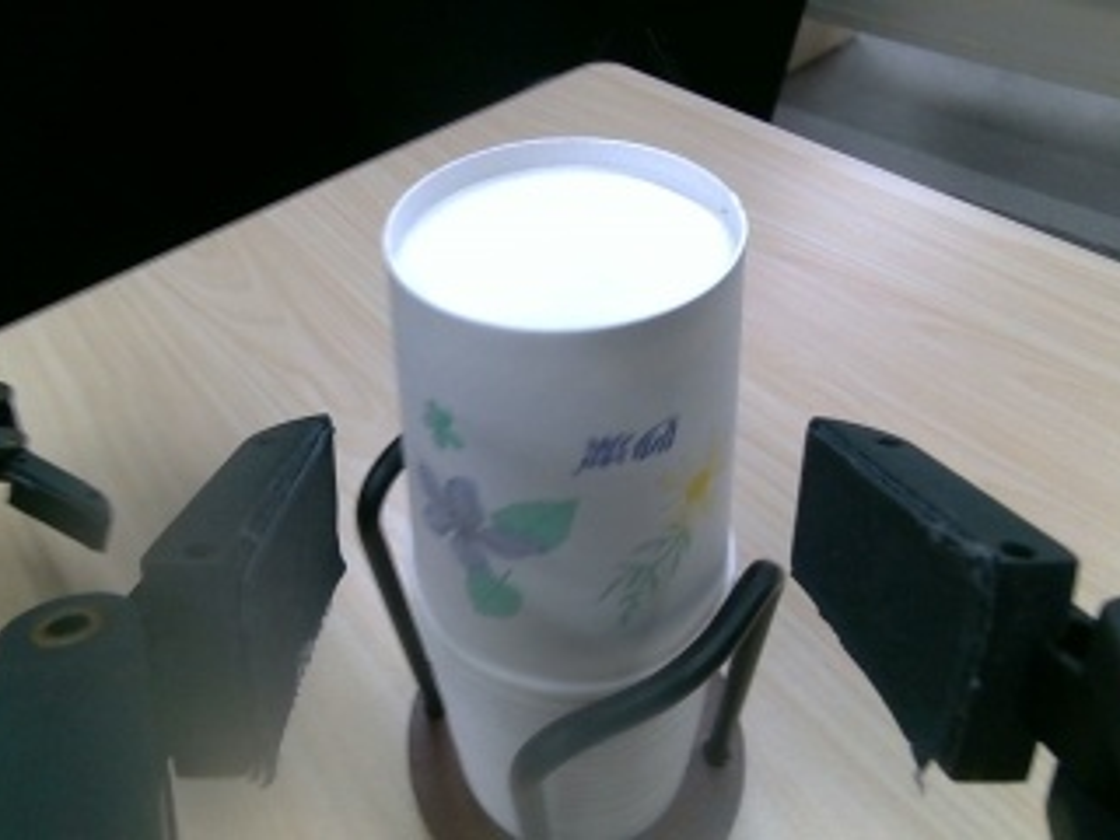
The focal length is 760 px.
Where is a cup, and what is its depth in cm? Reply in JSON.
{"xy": [565, 243], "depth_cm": 11.5}
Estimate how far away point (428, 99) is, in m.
1.45
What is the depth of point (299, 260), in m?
0.46
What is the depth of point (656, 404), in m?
0.11
